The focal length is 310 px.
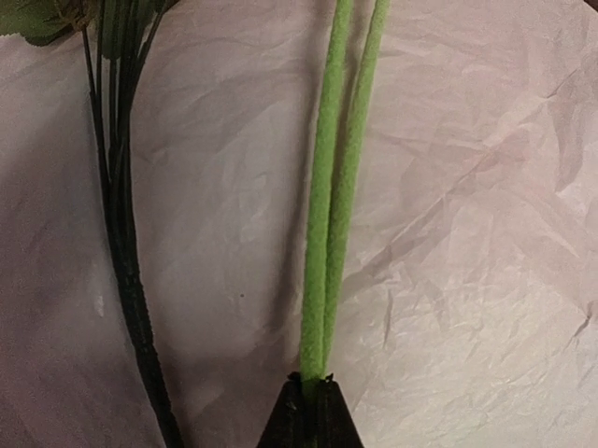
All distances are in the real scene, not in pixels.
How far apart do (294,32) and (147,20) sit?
6.9 centimetres

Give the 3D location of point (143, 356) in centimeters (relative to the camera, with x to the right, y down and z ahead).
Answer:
(-5.7, 4.2, 9.3)

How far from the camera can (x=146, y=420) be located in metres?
0.093

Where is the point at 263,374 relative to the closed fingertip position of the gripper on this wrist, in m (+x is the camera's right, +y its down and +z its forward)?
(-0.016, -0.004, 0.007)

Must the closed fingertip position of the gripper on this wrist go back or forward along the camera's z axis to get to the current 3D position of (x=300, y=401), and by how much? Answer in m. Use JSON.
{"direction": "back", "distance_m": 0.017}

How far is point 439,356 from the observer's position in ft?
0.337

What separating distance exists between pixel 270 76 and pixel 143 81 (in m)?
0.056

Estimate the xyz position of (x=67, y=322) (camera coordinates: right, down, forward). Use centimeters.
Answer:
(-9.3, 3.4, 9.4)

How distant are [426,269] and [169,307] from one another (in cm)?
9.1

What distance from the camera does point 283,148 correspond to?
11.0 centimetres

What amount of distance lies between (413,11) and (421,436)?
19.6 cm

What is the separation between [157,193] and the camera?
0.104 meters

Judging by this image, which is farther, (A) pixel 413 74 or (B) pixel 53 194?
(A) pixel 413 74

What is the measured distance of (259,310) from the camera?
0.336 ft

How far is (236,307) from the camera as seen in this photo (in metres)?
0.102

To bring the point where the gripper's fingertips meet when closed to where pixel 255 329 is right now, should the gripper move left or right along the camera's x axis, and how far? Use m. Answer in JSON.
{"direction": "left", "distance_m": 0.019}

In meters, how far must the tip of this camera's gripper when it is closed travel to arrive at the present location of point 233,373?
0.028

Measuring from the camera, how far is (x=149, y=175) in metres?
0.105

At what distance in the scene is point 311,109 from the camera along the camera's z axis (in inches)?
4.47

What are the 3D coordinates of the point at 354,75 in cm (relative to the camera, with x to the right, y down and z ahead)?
(1.9, -6.6, 11.8)

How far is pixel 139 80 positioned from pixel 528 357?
0.203 metres

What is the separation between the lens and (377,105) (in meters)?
0.117

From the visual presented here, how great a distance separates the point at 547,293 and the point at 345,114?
11.4cm
